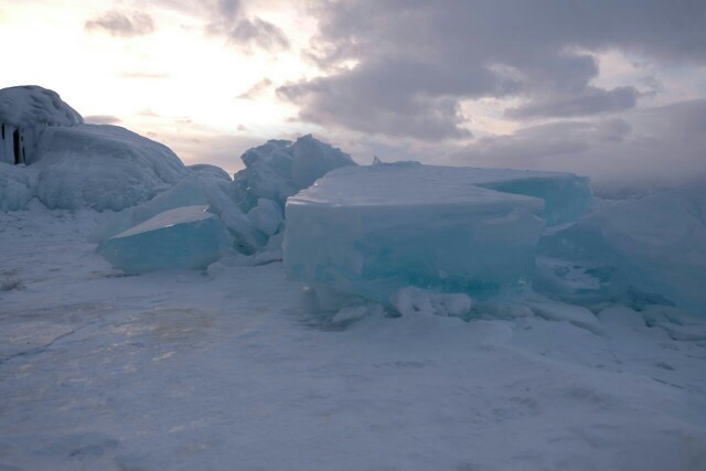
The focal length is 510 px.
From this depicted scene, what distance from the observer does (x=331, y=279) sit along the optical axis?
4.61 metres

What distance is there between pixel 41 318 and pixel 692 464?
4.92m

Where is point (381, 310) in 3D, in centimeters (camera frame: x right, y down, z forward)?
(25, 66, 451)

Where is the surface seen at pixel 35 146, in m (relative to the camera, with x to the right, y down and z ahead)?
(-9.52, -2.68, 15.29)

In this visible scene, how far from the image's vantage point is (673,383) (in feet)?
10.9

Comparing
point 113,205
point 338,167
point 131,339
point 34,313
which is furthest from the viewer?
point 113,205

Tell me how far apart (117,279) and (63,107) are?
1226 cm

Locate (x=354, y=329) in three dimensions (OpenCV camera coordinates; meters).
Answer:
(0.01, 0.77, 4.18)

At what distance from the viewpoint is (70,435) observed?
2.41m

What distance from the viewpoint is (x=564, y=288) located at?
5.34 metres

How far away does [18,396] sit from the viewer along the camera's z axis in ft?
9.43

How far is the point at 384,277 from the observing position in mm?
4504

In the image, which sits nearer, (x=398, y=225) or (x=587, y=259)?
(x=398, y=225)

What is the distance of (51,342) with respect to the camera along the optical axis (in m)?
3.87

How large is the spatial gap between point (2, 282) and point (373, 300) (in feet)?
15.5

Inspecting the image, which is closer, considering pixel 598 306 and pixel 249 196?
pixel 598 306

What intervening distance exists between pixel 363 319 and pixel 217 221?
11.9ft

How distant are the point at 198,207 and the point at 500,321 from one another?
575 cm

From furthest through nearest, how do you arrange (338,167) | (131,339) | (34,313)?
1. (338,167)
2. (34,313)
3. (131,339)

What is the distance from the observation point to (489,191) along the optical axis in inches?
207

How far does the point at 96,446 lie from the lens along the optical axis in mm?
2312

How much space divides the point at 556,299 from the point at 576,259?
0.96 meters

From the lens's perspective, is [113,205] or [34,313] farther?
[113,205]
